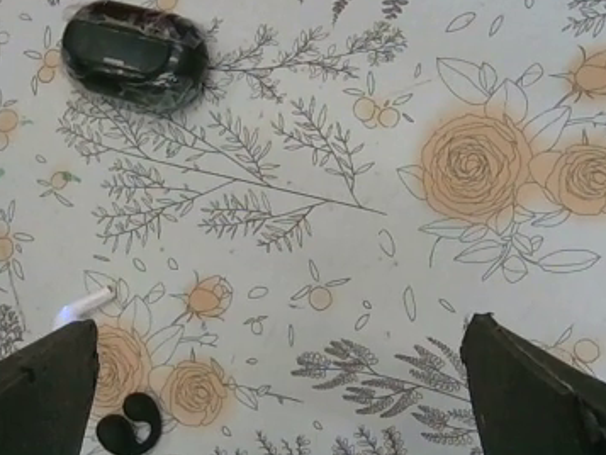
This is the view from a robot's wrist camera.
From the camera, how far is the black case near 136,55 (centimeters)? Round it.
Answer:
about 27 cm
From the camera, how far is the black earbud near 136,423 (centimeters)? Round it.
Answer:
about 27 cm
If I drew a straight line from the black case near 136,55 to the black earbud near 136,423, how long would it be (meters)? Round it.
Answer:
about 0.15 m
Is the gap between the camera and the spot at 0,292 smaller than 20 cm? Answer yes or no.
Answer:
no
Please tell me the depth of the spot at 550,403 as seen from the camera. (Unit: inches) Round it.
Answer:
about 4 in
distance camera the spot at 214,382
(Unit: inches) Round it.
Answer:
about 11 in
